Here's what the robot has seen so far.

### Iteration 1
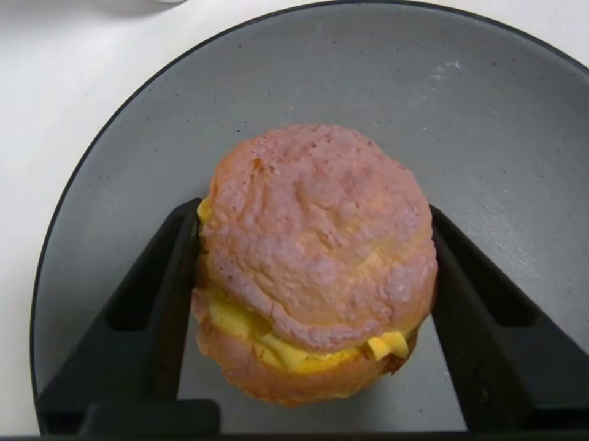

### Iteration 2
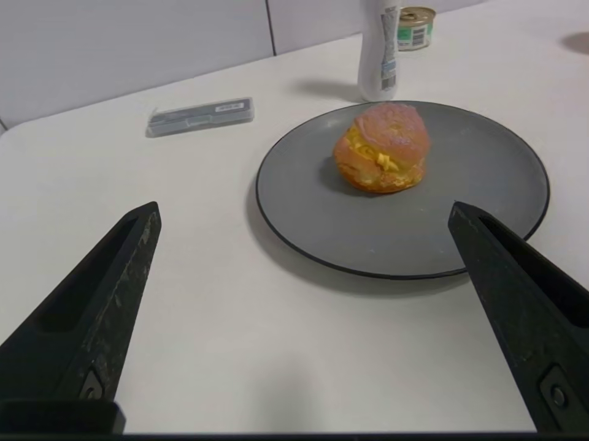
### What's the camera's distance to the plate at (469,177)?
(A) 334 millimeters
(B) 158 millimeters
(A)

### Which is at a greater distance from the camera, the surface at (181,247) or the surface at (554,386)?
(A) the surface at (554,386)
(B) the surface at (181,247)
(B)

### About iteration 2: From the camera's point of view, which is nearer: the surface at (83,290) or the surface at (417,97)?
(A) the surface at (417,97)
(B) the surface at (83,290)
(B)

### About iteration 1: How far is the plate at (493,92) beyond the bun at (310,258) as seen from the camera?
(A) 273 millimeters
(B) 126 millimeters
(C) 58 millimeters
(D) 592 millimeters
(C)

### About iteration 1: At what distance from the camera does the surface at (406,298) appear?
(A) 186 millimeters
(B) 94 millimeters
(B)

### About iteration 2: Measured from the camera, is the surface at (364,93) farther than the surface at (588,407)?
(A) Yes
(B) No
(A)

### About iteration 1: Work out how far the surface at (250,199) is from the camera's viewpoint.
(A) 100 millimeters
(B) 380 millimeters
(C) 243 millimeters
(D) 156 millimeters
(A)

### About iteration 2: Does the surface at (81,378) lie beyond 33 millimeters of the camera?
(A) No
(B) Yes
(B)

